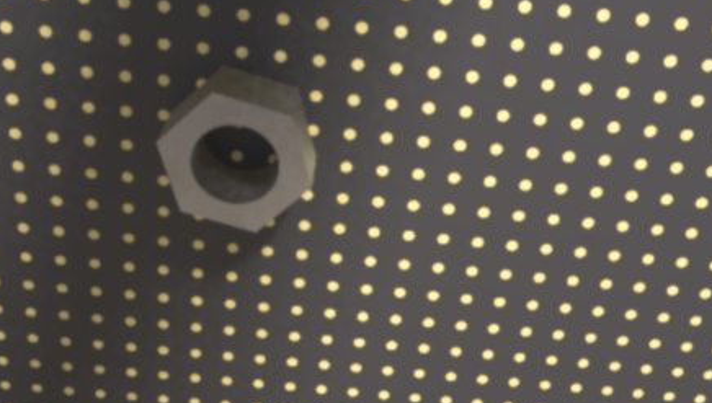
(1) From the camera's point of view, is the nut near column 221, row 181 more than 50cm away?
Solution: No
